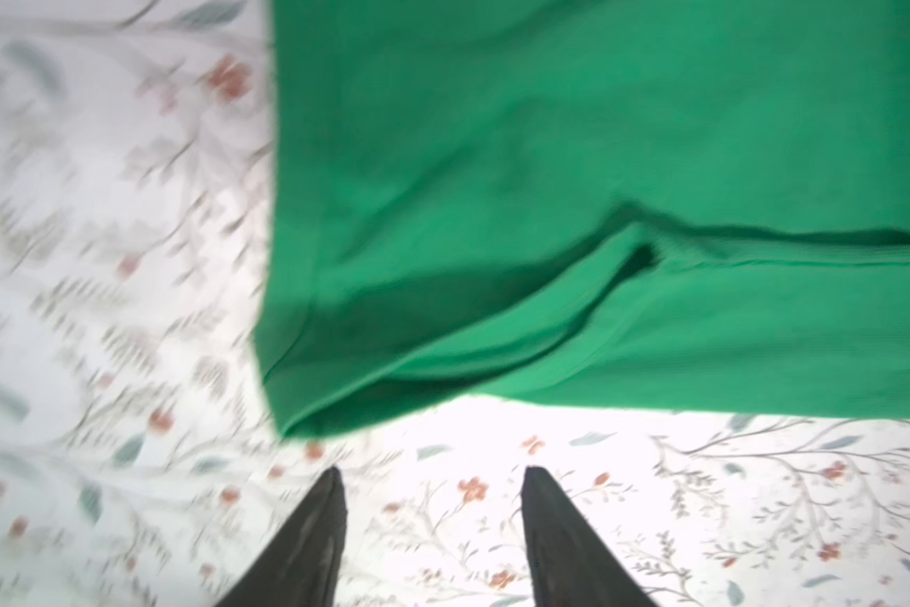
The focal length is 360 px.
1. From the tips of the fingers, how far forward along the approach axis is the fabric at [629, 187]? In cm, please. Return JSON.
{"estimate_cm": 10.6}
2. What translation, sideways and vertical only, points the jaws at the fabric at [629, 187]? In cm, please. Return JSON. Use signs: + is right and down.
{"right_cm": 9.2, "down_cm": -5.1}
